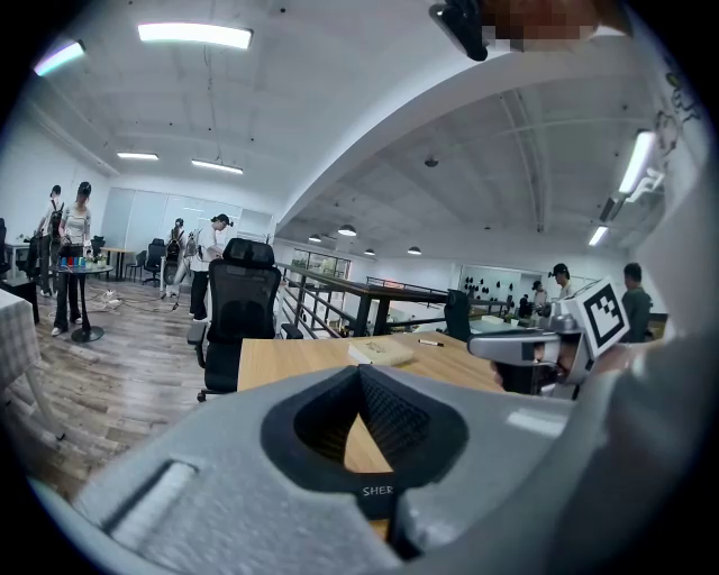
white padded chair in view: no
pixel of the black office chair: 248,304
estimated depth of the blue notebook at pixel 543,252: not in view
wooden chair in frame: no
